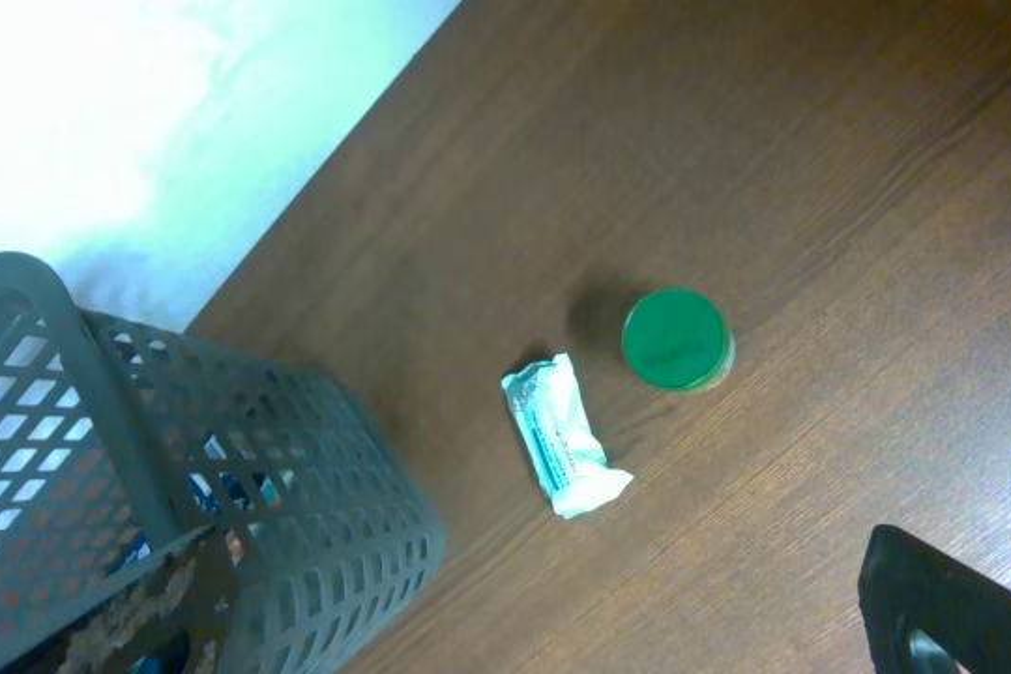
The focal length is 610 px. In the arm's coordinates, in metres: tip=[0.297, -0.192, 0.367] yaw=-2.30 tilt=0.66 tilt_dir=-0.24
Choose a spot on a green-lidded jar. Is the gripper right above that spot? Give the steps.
Green-lidded jar: pixel (676, 339)
Spot straight below the gripper: (731, 452)
Error right in the image ~ -0.025 m
Error up in the image ~ 0.074 m
Image right, in the arm's axes = (cos(yaw), sin(yaw)) = (cos(-2.30), sin(-2.30)) = (-0.666, -0.746)
Image up, in the arm's axes = (-sin(yaw), cos(yaw)) = (0.746, -0.666)
Move = error right * image right + error up * image up = -0.025 * (-0.666, -0.746) + 0.074 * (0.746, -0.666) = (0.072, -0.031) m
Target = tip + move = (0.297, -0.192) + (0.072, -0.031) = (0.369, -0.223) m
Distance to move = sqrt(0.072**2 + (-0.031)**2) = 0.078 m
Lined up (within 0.02 m)? 0.078 >= 0.02, so no
